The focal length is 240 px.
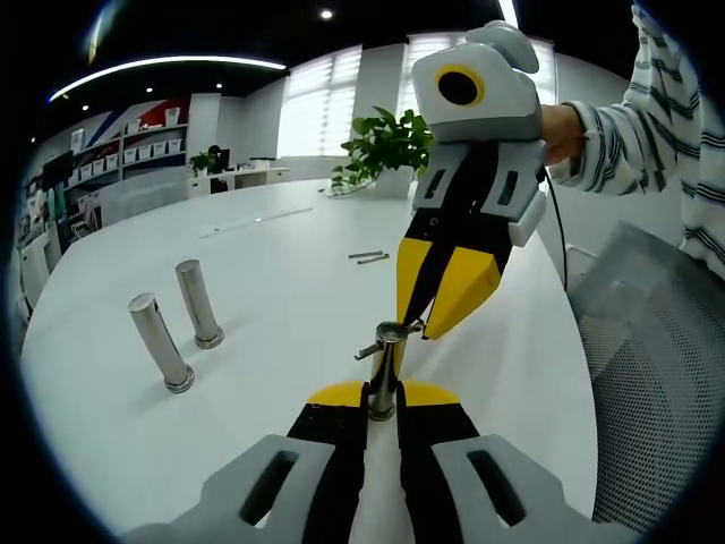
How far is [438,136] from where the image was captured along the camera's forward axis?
0.15 meters

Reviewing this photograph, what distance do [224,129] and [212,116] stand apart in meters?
0.48

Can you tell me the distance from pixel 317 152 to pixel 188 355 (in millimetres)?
3700

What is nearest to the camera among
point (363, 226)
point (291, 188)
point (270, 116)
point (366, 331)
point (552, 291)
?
point (366, 331)

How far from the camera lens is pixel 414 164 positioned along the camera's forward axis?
0.80 m

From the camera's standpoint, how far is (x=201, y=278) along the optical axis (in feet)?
0.44

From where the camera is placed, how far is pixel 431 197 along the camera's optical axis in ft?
0.47

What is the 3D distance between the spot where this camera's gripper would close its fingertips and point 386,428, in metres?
0.03

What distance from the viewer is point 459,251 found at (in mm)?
115

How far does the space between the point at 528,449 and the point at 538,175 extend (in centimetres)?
16.7

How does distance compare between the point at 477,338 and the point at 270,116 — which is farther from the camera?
the point at 270,116

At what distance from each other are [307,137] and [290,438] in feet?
13.16

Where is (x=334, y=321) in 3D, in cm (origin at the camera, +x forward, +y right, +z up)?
(20.0, -3.7, -3.8)

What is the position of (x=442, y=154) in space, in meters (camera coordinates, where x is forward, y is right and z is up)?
(0.148, 0.045, 0.086)

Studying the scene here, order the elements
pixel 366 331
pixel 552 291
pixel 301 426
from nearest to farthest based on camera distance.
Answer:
pixel 301 426, pixel 366 331, pixel 552 291

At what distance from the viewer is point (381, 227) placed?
1.563 ft

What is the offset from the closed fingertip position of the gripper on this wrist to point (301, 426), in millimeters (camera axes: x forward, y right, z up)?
(-50, -29, 9)

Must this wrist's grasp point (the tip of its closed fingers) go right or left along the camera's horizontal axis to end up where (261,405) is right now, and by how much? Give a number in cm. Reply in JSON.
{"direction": "left", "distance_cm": 7.4}

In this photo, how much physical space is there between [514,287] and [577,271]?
148.2 cm

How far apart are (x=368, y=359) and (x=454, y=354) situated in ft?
0.23

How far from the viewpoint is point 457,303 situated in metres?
0.11

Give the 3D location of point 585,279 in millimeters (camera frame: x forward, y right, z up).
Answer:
(267, 318, -3)

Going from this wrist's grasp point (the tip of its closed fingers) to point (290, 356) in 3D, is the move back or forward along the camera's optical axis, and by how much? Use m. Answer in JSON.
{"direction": "forward", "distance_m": 0.042}

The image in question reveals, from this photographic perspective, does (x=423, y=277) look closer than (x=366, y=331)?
Yes

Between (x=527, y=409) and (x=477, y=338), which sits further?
(x=477, y=338)

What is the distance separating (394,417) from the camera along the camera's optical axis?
125 millimetres

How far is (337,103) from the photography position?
2.73m
